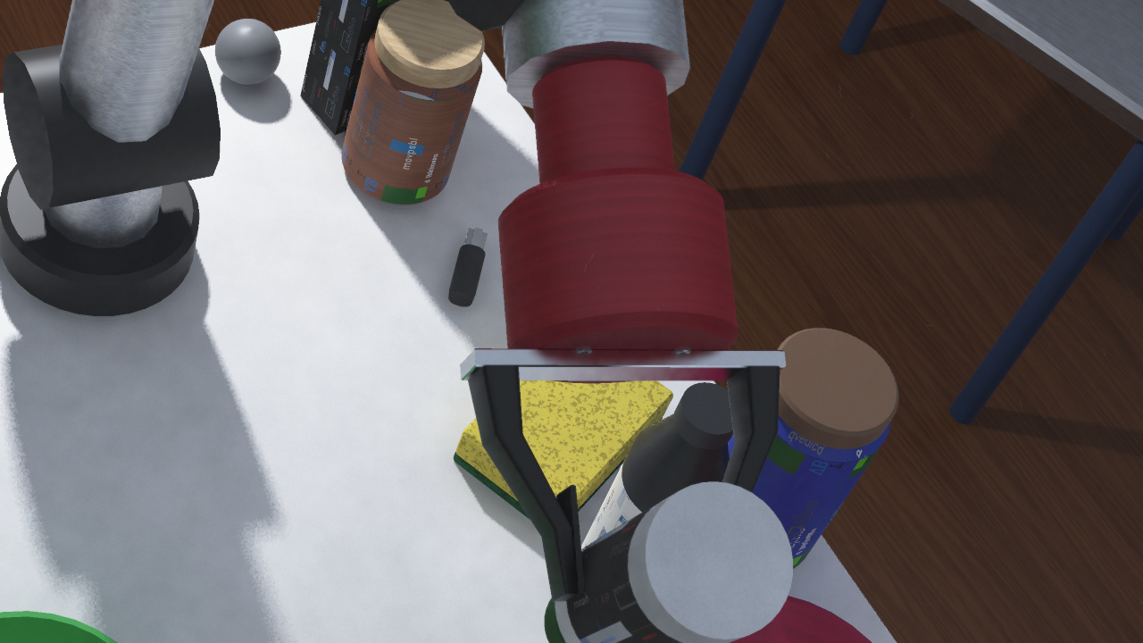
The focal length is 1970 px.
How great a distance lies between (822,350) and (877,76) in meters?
1.419

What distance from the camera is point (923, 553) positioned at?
1.953m

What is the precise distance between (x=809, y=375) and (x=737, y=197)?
1204mm

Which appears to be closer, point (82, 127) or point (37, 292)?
point (82, 127)

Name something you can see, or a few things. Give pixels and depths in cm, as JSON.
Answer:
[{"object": "jar", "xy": [412, 101], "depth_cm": 110.8}, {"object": "bottle", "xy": [681, 573], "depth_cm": 56.4}]

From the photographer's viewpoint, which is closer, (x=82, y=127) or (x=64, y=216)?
(x=82, y=127)

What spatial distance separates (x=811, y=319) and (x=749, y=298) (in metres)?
0.070

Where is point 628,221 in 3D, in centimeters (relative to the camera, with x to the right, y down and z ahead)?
(1.8, -3.2, 62.0)

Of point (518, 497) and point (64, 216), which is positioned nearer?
point (518, 497)

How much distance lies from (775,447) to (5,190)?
438mm

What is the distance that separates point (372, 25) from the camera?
3.739ft

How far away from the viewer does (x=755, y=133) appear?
2257mm

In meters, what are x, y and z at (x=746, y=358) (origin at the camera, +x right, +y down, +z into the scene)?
(0.058, 0.012, 0.651)

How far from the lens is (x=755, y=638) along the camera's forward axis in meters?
1.048

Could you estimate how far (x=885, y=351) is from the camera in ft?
6.902

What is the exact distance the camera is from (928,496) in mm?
1998

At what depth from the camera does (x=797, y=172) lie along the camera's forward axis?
2.236 m

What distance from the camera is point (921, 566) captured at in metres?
1.942
